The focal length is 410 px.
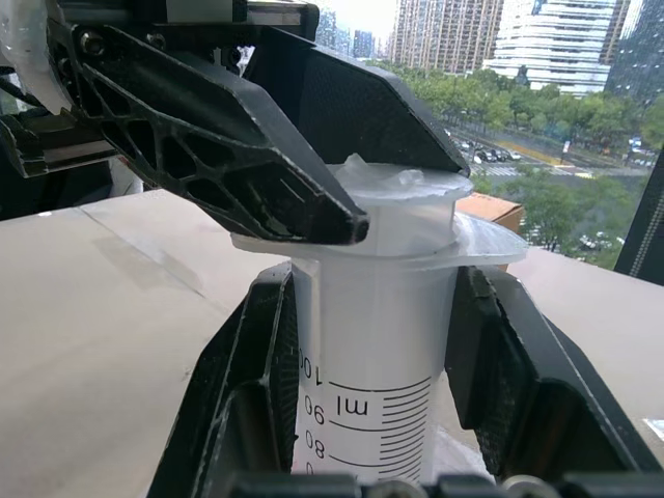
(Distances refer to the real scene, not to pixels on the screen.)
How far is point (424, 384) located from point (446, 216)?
0.037m

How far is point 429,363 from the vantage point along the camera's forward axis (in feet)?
0.282

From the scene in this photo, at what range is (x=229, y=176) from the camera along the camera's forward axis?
0.227ft

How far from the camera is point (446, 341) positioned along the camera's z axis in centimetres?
8.7

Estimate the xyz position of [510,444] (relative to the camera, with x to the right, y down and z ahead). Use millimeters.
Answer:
(29, 30, 63)

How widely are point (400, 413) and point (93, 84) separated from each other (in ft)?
0.304

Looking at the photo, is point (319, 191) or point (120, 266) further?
point (120, 266)

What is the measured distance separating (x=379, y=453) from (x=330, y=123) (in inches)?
3.02

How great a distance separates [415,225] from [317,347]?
0.032 metres

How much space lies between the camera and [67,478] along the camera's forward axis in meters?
0.214

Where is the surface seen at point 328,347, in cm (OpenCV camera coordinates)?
(0.0, 2.0, 8.4)

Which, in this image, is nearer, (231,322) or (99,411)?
(231,322)

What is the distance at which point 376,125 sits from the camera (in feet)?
0.303

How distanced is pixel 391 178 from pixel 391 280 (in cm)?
1.9

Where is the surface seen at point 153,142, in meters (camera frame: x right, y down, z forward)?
(-0.032, -0.020, 0.077)

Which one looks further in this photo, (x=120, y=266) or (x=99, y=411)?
(x=120, y=266)

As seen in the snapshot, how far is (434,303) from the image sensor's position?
0.263ft

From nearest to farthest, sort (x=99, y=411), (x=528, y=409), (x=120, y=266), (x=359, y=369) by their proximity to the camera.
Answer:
(x=528, y=409) < (x=359, y=369) < (x=99, y=411) < (x=120, y=266)

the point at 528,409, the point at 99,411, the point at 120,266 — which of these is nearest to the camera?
the point at 528,409

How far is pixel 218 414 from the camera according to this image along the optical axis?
0.185 ft

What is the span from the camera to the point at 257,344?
0.217 feet

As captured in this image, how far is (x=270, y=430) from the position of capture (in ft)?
0.209

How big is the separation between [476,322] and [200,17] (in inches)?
3.52
